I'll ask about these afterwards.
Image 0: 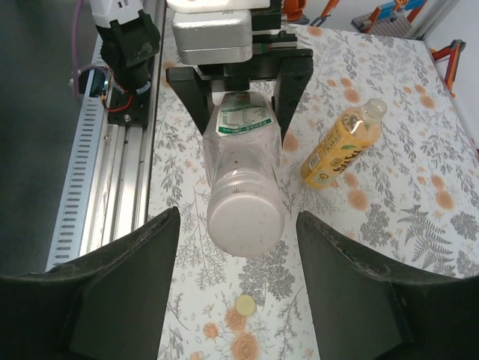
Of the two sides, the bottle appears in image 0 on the right.
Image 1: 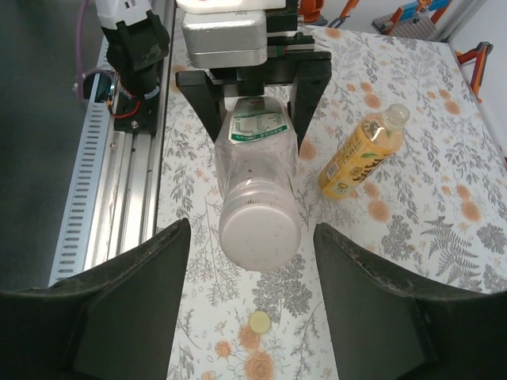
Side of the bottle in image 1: right.
